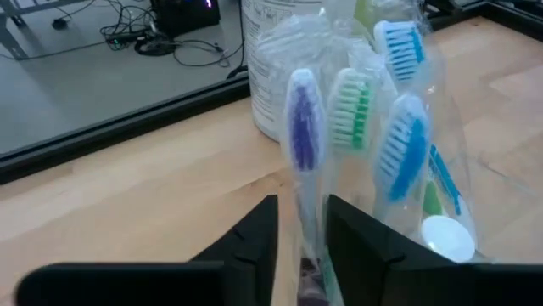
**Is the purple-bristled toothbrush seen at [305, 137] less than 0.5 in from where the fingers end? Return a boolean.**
False

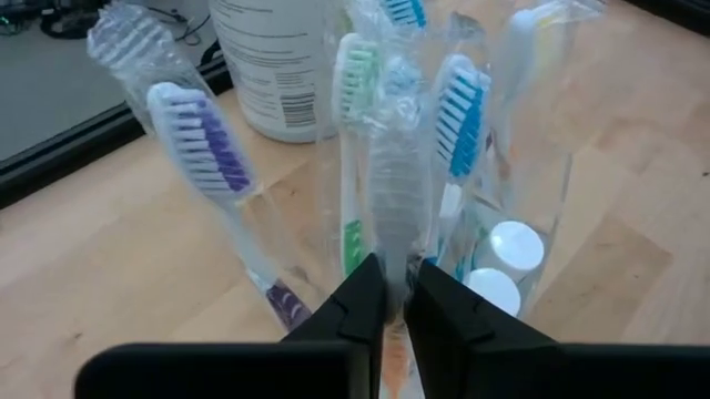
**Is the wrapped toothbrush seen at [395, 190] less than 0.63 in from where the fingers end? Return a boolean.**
False

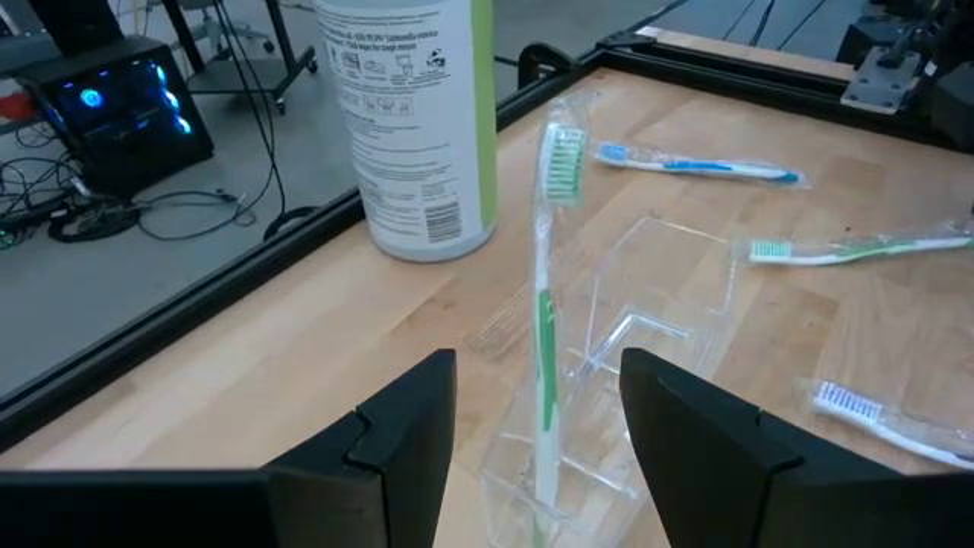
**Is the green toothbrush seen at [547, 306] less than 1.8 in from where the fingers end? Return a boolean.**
False

